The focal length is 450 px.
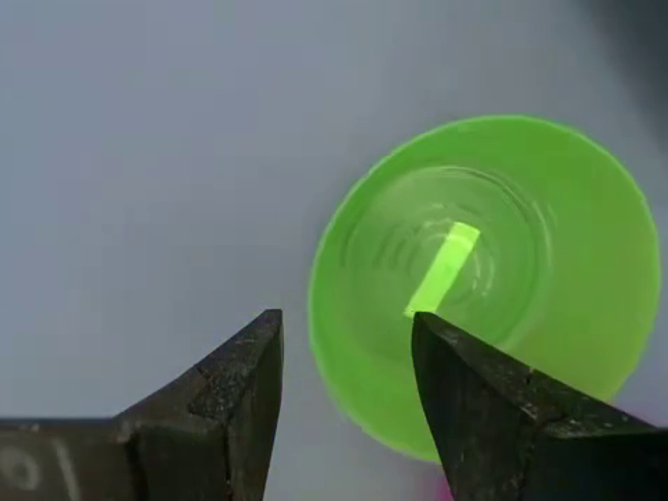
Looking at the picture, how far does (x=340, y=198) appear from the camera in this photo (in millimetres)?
173

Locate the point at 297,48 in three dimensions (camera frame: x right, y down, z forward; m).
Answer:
(-0.014, -0.074, 0.163)

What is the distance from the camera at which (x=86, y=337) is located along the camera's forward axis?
0.558 feet

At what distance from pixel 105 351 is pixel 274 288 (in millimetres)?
72

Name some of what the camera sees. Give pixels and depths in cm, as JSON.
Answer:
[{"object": "green bowl", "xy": [497, 279], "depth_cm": 18.3}]

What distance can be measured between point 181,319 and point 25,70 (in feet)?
0.349

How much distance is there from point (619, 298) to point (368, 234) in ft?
0.290

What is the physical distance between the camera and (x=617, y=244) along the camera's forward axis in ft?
0.515

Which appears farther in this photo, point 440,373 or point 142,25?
point 142,25

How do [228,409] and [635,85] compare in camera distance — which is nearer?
[228,409]

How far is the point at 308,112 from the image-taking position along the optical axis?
167 mm

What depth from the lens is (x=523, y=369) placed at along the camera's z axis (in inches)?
2.95

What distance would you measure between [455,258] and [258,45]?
4.31 inches

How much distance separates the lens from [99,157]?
0.160m

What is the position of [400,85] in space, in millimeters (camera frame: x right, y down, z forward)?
(24, -61, 169)

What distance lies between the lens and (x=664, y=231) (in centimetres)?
19.2

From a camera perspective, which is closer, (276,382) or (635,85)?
(276,382)

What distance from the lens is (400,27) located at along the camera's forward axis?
16.6cm
